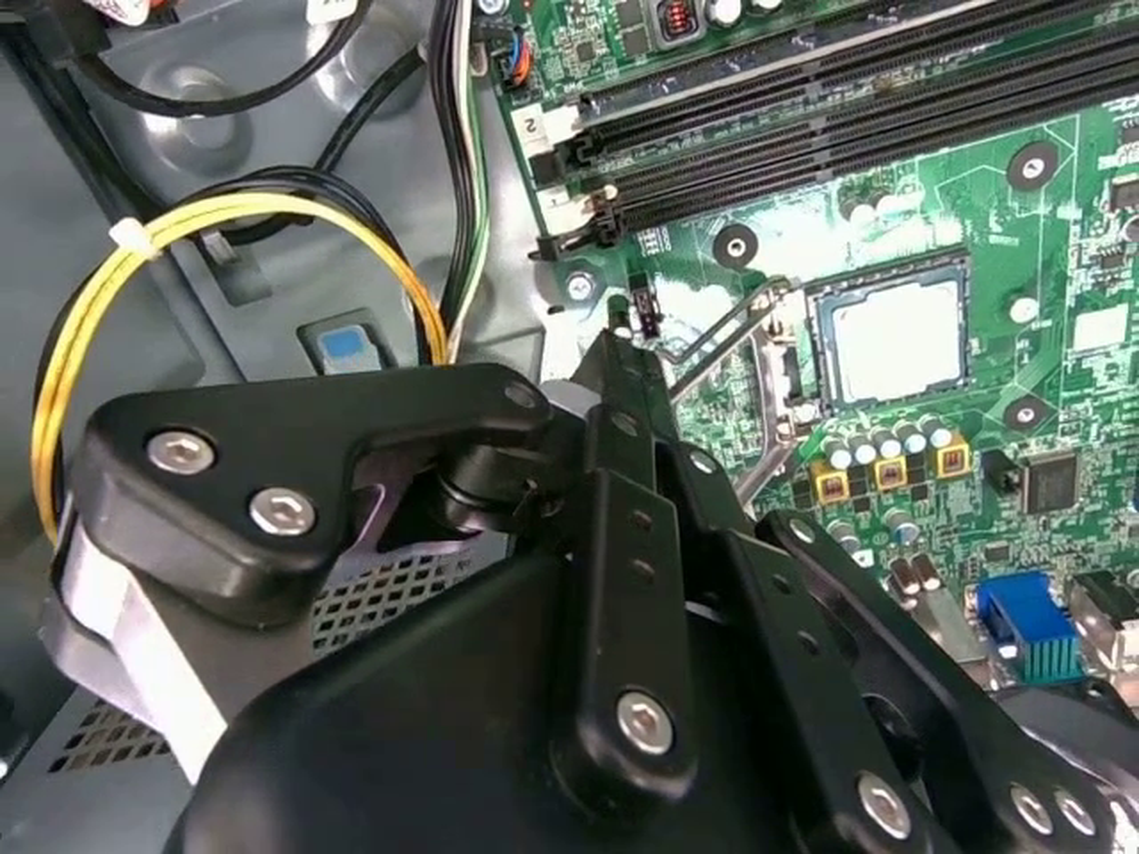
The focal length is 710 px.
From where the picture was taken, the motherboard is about 18 cm away.
